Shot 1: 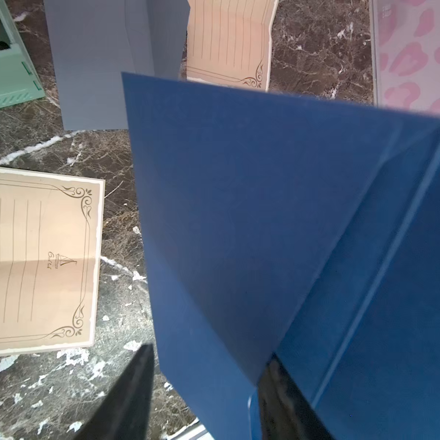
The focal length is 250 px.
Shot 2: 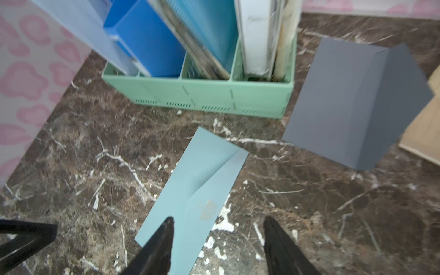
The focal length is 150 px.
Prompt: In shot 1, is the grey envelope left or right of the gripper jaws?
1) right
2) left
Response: 2) left

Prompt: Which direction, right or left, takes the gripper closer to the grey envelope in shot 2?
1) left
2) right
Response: 2) right

